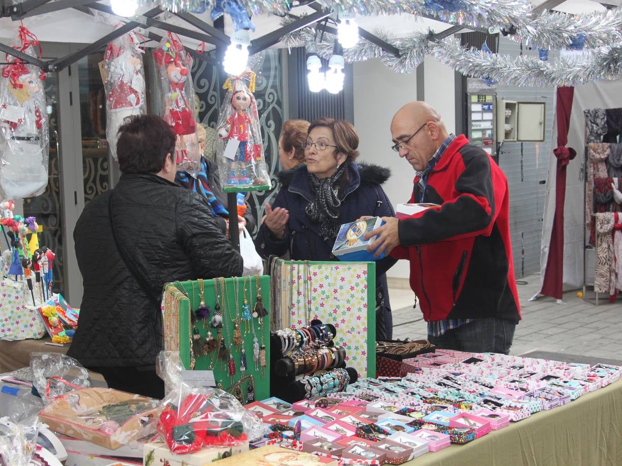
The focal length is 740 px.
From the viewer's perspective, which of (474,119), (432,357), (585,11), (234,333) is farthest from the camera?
(474,119)

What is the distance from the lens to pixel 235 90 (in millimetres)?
3158

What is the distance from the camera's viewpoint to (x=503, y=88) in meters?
9.77

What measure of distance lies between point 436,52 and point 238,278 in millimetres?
2381

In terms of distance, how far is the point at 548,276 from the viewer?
8667 mm

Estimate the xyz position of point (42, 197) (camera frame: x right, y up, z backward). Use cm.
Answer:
(-212, 28, -588)

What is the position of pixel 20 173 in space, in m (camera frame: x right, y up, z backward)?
(-1.32, 0.27, -3.39)

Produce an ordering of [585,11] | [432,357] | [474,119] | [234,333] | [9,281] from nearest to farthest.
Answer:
1. [234,333]
2. [432,357]
3. [9,281]
4. [585,11]
5. [474,119]

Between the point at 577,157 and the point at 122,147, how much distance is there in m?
7.14

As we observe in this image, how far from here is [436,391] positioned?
2.62 meters

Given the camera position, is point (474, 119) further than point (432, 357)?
Yes

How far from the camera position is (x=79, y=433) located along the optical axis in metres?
2.07

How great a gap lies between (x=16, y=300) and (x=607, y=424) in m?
2.74

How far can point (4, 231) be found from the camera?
12.5 ft

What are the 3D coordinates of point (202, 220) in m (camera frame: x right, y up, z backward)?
(-0.39, 0.05, -2.66)

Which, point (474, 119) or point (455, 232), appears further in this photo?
point (474, 119)

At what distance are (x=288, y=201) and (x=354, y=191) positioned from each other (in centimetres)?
33

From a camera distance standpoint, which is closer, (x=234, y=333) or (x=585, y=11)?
(x=234, y=333)

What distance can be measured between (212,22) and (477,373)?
1990 millimetres

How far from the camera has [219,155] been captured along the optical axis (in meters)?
3.19

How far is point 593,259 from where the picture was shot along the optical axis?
876cm

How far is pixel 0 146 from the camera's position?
3369 mm

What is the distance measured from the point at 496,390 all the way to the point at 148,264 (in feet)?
4.29
